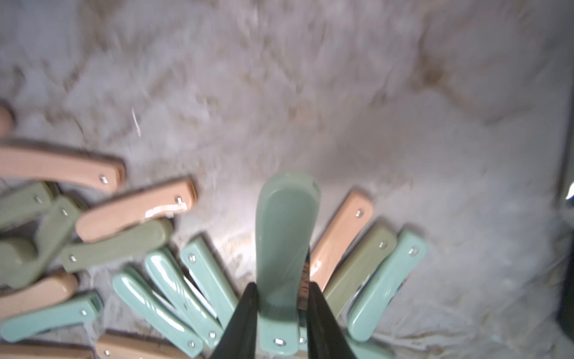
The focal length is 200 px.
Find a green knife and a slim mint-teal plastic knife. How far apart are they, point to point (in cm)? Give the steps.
Green knife: pixel (377, 244), depth ~ 15.3 cm
Slim mint-teal plastic knife: pixel (383, 284), depth ~ 15.9 cm
Gap across the image ~ 3.2 cm
Depth gap = 15.9 - 15.3 = 0.6 cm
Distance = sqrt(gap across the image**2 + depth gap**2) = sqrt(3.2**2 + 0.6**2) = 3.3 cm
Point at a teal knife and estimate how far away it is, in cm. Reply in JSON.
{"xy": [288, 205], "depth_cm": 6.9}
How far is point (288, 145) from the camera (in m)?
0.151
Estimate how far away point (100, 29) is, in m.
0.141
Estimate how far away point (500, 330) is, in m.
0.174
